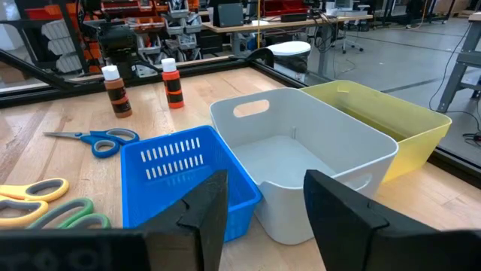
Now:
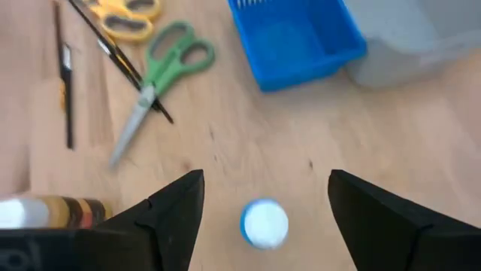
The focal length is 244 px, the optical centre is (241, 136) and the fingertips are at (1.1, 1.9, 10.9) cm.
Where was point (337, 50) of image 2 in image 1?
[240, 199]
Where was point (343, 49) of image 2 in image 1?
[244, 196]
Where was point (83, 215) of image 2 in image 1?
out of view
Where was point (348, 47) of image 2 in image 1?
[247, 194]
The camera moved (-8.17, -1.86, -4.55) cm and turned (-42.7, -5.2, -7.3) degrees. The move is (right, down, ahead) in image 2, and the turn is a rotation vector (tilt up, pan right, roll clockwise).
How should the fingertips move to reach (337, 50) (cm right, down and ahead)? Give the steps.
Match in image 1: (240, 199)
Lens distortion: small
With the camera's turn undone = (240, 199) rotated by (42.7, 5.2, 7.3) degrees = (268, 6)
Parallax in x = 268 - 337 = -69 px
Pixels from centre = 268 - 241 = 27 px
Depth = (focal length * move right - pixels from centre * move ahead) / parallax = (244 * (-8.17) - 27 * (-4.55)) / (-69) = (-1993.48 - (-122.85)) / (-69) = -1870.63 / (-69) = 27.1 cm
Right of the camera = (x - centre x) * depth / focal length = (337 - 241) * 27.1 / 244 = 10.7 cm
Down from the camera = (y - centre y) * depth / focal length = (50 - 136) * 27.1 / 244 = -9.6 cm
Offset = (right, down, depth) - fingertips = (10.7, -9.6, 27.1) - (1.1, 1.9, 10.9) = (9.6, -11.5, 16.2) cm
Between the fingers? no
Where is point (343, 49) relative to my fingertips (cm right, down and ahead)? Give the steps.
Match in image 1: (244, 196)
Lens distortion: small
With the camera's turn undone = (244, 196) rotated by (42.7, 5.2, 7.3) degrees = (273, 3)
Parallax in x = 273 - 343 = -70 px
Pixels from centre = 273 - 241 = 32 px
Depth = (focal length * move right - pixels from centre * move ahead) / parallax = (244 * (-8.17) - 32 * (-4.55)) / (-70) = (-1993.48 - (-145.6)) / (-70) = -1847.88 / (-70) = 26.4 cm
Right of the camera: about 11.1 cm
Down from the camera: about -9.5 cm
Offset = (right, down, depth) - fingertips = (11.1, -9.5, 26.4) - (1.1, 1.9, 10.9) = (10.0, -11.4, 15.5) cm
Between the fingers? no
